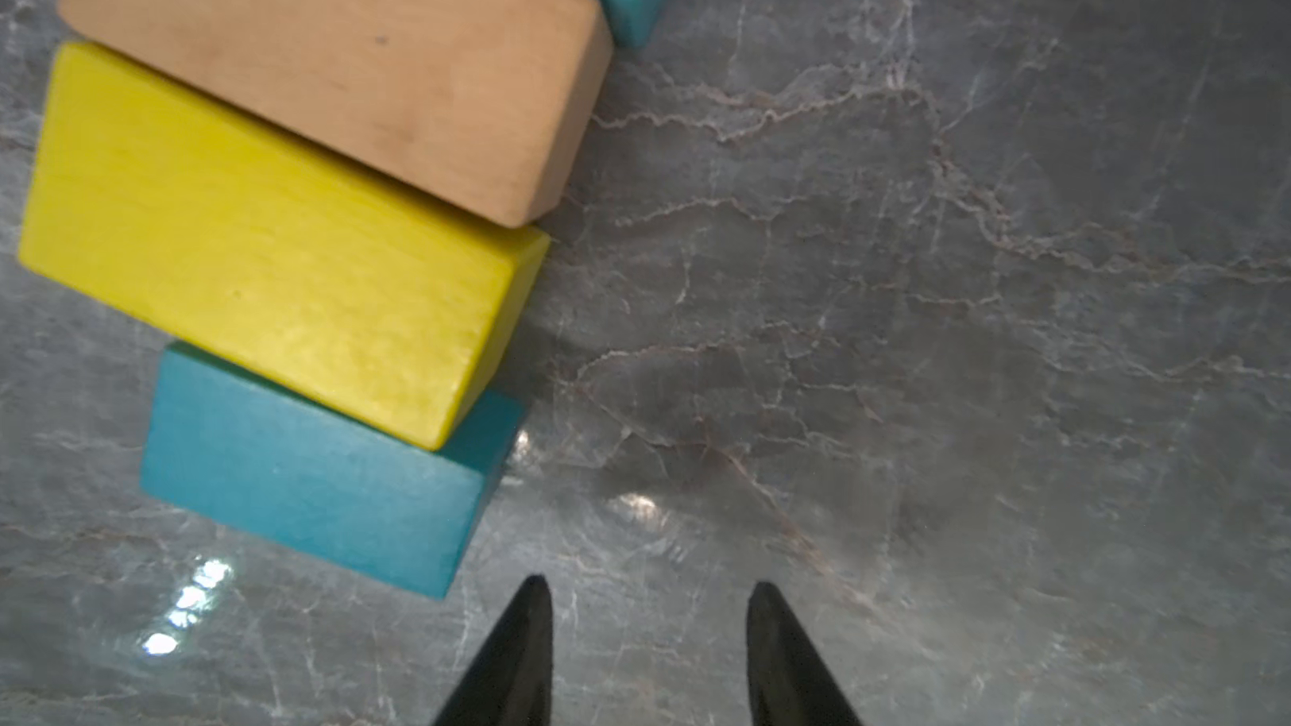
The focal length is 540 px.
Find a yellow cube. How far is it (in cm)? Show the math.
Position in the image: (205, 220)
Edge pixels: (218, 354), (307, 141)
Size in pixels = √((307 - 218)² + (354 - 141)²) = 231 px
Physical size ≈ 3.1 cm
Depth = focal length · physical size / size in pixels = 540 · 3.1 / 231 = 7.2 cm
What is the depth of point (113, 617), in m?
0.119
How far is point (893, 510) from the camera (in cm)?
11.5
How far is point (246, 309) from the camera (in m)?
0.073
